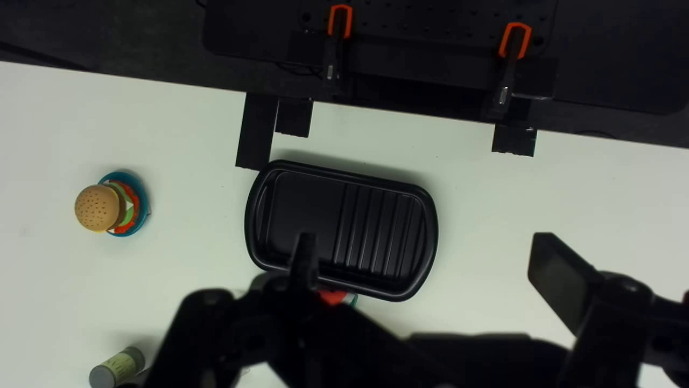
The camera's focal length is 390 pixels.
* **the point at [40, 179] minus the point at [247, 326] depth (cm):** 53.1
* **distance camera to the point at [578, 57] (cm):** 46.8
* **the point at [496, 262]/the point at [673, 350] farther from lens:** point at [496, 262]
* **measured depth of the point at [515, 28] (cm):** 45.8
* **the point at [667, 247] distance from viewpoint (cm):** 47.6
